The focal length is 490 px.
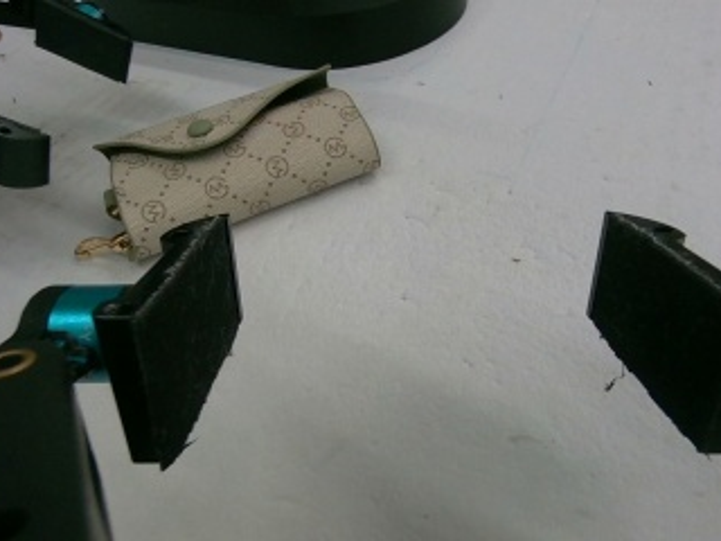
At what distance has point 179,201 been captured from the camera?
0.599 ft

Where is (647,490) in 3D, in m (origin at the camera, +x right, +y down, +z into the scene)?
(0.069, 0.052, 0.114)

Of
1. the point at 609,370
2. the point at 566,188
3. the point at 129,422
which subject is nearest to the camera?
the point at 129,422

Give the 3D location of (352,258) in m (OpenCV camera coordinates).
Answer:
(-0.003, -0.004, 0.178)

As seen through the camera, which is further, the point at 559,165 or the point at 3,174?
the point at 559,165

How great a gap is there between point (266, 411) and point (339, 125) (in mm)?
113

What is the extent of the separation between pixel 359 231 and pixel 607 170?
0.10 m

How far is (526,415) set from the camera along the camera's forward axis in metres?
0.13

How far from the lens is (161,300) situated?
74mm

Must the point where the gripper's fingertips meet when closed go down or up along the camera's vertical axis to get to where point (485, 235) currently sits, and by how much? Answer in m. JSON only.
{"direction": "up", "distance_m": 0.019}

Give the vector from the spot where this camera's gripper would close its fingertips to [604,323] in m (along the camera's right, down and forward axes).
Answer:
(0.039, 0.005, -0.012)

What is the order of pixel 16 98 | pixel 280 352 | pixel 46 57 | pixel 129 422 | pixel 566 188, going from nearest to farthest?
pixel 129 422 → pixel 280 352 → pixel 566 188 → pixel 16 98 → pixel 46 57

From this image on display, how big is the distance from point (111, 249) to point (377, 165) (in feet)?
0.36

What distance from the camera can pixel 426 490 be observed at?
122mm

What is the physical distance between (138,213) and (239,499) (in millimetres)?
107

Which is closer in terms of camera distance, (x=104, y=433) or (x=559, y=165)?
(x=104, y=433)

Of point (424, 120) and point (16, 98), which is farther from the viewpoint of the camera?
point (16, 98)

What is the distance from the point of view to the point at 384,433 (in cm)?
13.3

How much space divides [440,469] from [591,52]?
226 millimetres

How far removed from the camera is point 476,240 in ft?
0.57

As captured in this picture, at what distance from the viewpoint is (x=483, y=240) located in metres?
0.17

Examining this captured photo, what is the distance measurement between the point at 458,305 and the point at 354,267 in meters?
0.04

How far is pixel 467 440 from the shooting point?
12.9 cm

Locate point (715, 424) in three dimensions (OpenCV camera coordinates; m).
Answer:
(0.055, 0.024, 0.073)

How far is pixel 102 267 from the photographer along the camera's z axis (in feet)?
0.63

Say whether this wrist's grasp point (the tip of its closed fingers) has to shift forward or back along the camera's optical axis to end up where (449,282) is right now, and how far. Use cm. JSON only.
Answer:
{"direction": "forward", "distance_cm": 5.2}

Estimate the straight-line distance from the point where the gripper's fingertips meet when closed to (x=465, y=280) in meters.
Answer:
0.06
